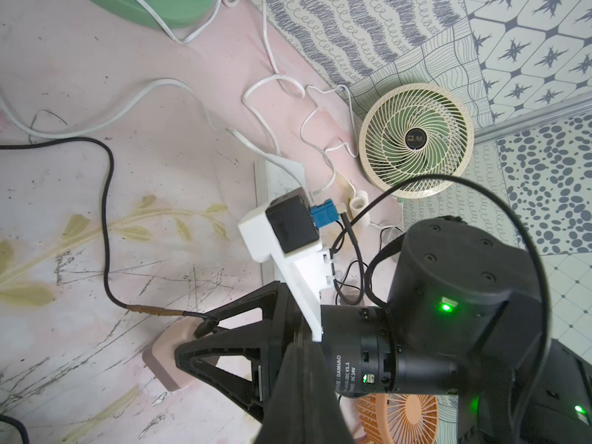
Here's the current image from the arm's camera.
For pixel (x=357, y=361) and pixel (x=587, y=107), which is farther from the camera?
a) pixel (x=587, y=107)
b) pixel (x=357, y=361)
a) pixel (x=587, y=107)
Is pixel (x=402, y=352) more distant from the camera than 3 in?
a) No
b) Yes
b) Yes
Who's closer to the camera, pixel (x=152, y=190) or pixel (x=9, y=253)?
a) pixel (x=152, y=190)
b) pixel (x=9, y=253)
b) pixel (x=9, y=253)
How far is pixel (x=114, y=376) from where the picture was taken?
a) 8.5 in
b) 5.0 in
a) 8.5 in
Could you estimate how far pixel (x=181, y=330) is from the camera?
a) 17.4 in
b) 8.2 in
b) 8.2 in
How far is pixel (x=587, y=107) located from pixel (x=114, y=376)?
a) 23.7 in
b) 40.6 in
c) 118.8 in
d) 69.4 in
b) 40.6 in
